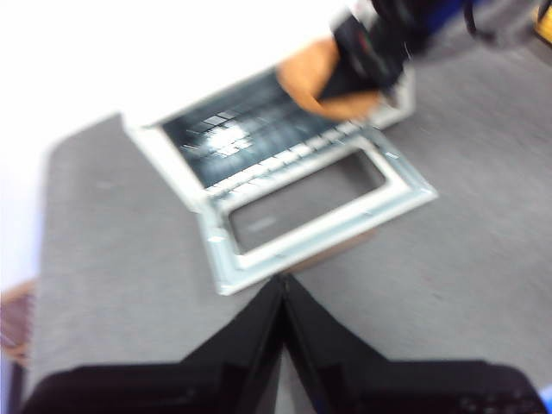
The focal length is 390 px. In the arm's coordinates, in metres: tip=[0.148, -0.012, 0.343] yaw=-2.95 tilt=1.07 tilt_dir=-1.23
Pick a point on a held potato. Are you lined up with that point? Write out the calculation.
Held potato: pixel (314, 72)
Spot straight below the gripper: below the picture
Error right in the picture ≈ 0.002 m
Error up in the picture ≈ 0.327 m
Picture right, in the arm's axes = (cos(yaw), sin(yaw)) = (cos(-2.95), sin(-2.95)) = (-0.982, -0.190)
Picture up, in the arm's axes = (-sin(yaw), cos(yaw)) = (0.190, -0.982)
Move = error right × picture right + error up × picture up = 0.002 × (-0.982, -0.190) + 0.327 × (0.190, -0.982) = (0.060, -0.321) m
Goal = tip + move = (0.148, -0.012) + (0.060, -0.321) = (0.208, -0.333) m
Length of the move = √(0.060² + (-0.321)²) = 0.327 m
Lined up (within 0.02 m)? 0.327 ≥ 0.02, so no
